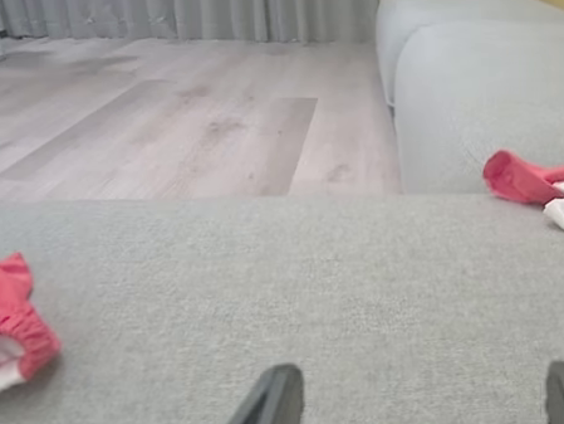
Q1. Need depth of the spot at pixel column 519, row 149 from the camera. Use cm. Digits only.
A1. 62.6

Q2. Need depth of the spot at pixel column 182, row 18 from the camera. Use cm. Digits only.
A2. 376.5

Q3. Need depth of the spot at pixel column 356, row 127 from the camera. Use cm. Digits only.
A3. 201.2

Q4. Need depth of the spot at pixel column 275, row 217 from the camera. Use cm. Digits only.
A4. 39.7

Q5. Need depth of the spot at pixel column 185, row 86 from the camera. Use cm. Digits only.
A5. 265.0

Q6. Need depth of the spot at pixel column 147, row 283 from the camera. Use cm. Digits only.
A6. 31.9

Q7. What's the camera depth reading for the spot at pixel column 141, row 276, in cm? Digits only.
A7. 32.9

Q8. Not the pixel distance, the real one: how far is the spot at pixel column 275, row 217 from the spot at pixel column 185, row 86, in cm? Digits only.
A8. 232.9

